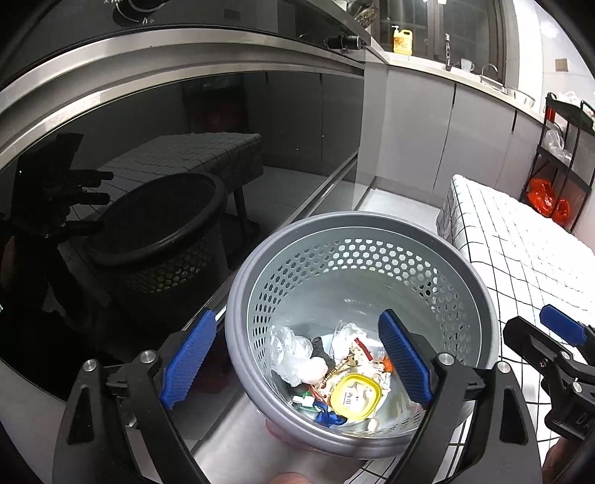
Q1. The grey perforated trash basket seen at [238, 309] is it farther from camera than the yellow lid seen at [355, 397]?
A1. no

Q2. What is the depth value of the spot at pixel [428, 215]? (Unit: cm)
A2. That's 110.1 cm.

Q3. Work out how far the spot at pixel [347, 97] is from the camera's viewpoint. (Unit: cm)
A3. About 47.1 cm from the camera.

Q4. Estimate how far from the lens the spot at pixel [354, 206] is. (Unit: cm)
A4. 95.6 cm or so.

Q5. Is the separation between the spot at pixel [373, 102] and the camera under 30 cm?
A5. no

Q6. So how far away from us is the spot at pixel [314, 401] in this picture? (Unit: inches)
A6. Roughly 11.8 in from the viewpoint.

